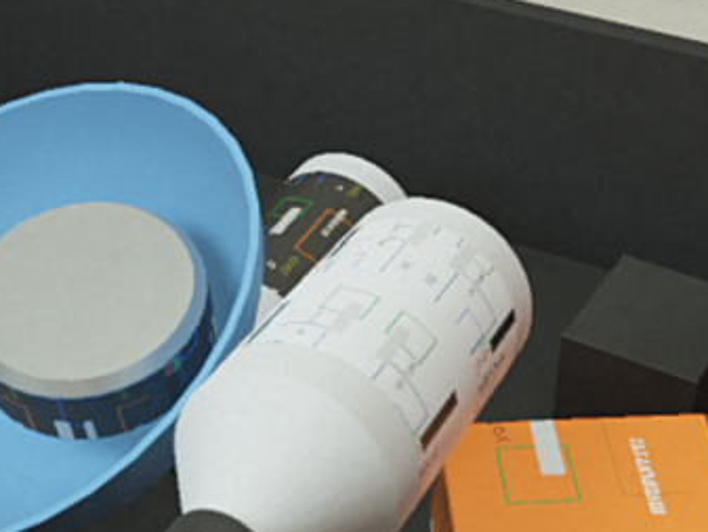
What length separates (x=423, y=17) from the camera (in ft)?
2.309

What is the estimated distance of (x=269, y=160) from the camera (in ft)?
2.580

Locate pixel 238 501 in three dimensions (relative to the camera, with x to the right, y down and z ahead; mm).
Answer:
(-30, 61, 413)

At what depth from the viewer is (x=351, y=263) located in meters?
0.483

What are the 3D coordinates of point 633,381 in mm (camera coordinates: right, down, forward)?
(108, 45, 613)

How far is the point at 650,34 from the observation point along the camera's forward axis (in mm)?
669

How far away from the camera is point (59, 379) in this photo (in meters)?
0.529

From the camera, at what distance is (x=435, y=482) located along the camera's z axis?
53.1cm

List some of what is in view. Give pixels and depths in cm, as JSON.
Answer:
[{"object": "bottle", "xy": [339, 411], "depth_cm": 42.3}, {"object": "box", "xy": [646, 348], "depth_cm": 61.3}]

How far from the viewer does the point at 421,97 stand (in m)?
0.727

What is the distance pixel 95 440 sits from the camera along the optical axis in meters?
0.575
